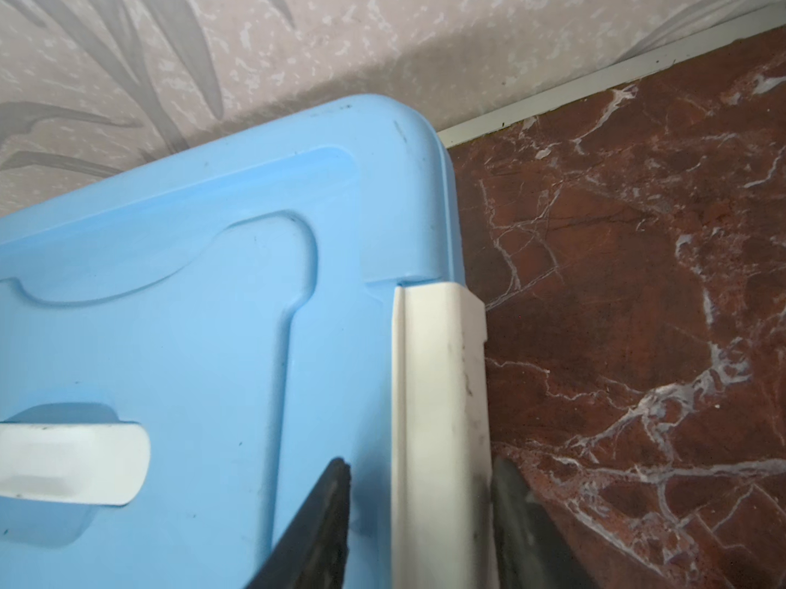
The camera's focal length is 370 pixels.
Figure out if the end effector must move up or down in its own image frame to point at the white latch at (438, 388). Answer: Up.
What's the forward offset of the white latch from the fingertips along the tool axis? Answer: Roughly 10 millimeters.
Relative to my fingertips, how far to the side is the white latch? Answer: 7 millimeters to the right.
